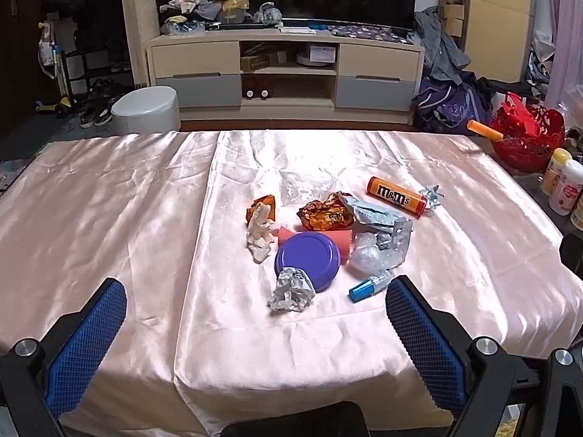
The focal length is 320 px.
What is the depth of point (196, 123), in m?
1.706
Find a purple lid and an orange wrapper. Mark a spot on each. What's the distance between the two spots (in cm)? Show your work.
Purple lid: at (308, 257), depth: about 35.6 cm
Orange wrapper: at (324, 214), depth: about 39.8 cm
Difference in the image plane: about 5.3 cm
Depth difference = 39.8 - 35.6 = 4.2 cm
Distance = sqrt(difference in the image plane^2 + depth difference^2) = sqrt(5.3^2 + 4.2^2) = 6.8 cm
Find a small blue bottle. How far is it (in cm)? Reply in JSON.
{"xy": [371, 285], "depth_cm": 33.2}
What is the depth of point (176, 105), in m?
1.442
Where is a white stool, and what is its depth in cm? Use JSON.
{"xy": [146, 110], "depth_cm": 128.6}
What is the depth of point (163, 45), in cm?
150.2
